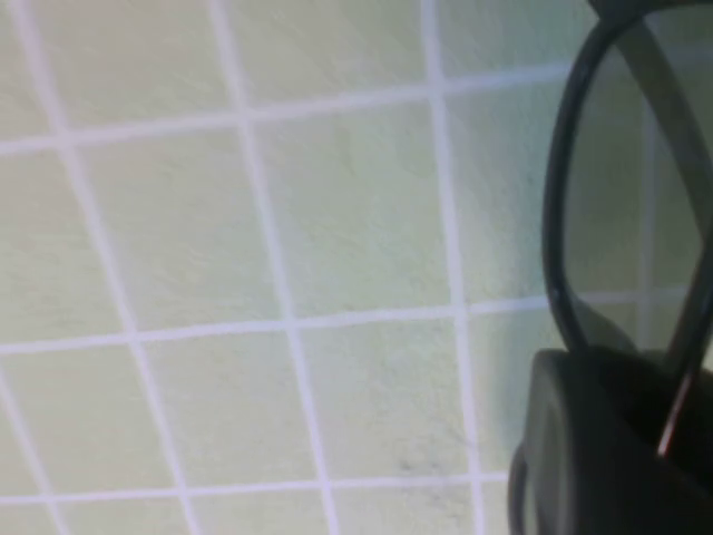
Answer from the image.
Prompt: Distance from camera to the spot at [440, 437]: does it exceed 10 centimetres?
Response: yes

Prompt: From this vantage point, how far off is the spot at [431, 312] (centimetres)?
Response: around 17.1 centimetres

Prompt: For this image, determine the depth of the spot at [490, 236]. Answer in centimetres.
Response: around 16.1 centimetres

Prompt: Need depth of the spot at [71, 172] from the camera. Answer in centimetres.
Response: around 16.6 centimetres

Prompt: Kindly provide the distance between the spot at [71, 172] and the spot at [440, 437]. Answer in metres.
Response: around 0.117 metres

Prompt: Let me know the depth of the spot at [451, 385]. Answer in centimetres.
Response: around 17.9 centimetres

